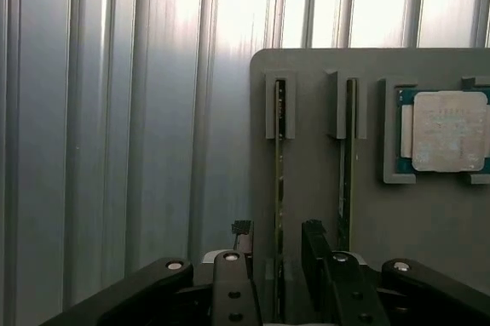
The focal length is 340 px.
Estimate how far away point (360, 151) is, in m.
0.193
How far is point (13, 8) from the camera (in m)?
0.204
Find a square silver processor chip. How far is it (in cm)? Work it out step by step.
Pixel: (450, 117)
Edges: (449, 171), (451, 91)
Size in pixels = sqrt((451 - 449)**2 + (171 - 91)**2) = 80 px
Real size ~ 4.3 cm
Depth = focal length * real size / size in pixels = 340 * 4.3 / 80 = 18.3 cm
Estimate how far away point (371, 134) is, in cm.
19.2
